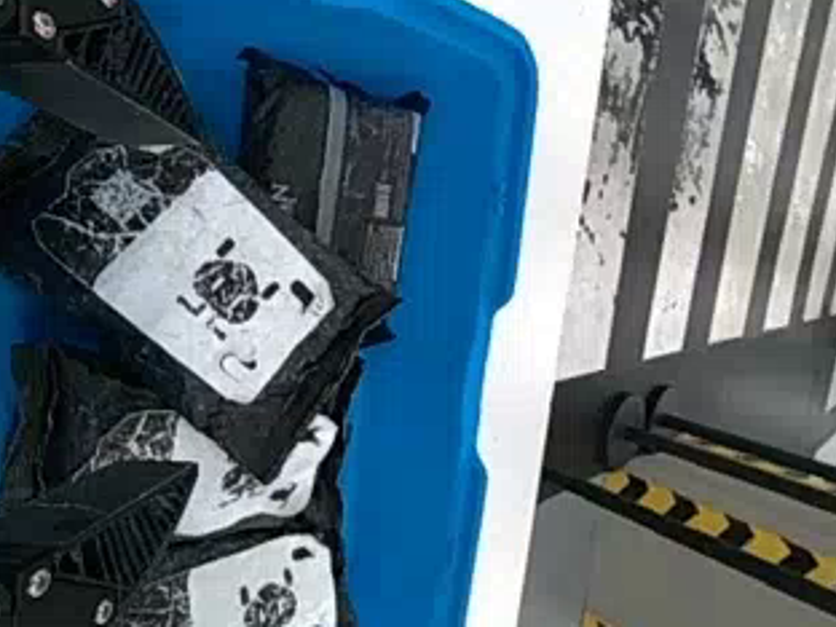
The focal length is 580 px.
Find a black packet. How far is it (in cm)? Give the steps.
Pixel: (140, 231)
Edge pixels: (9, 140), (332, 388)
Span in pixels = sqrt((332 - 9)^2 + (388 - 140)^2) = 407 px
True span ≈ 13.7 cm
Depth = focal length * true span / span in pixels = 580 * 13.7 / 407 = 19.5 cm
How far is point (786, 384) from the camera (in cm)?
422.9
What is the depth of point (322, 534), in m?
0.269
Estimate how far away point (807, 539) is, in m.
1.982
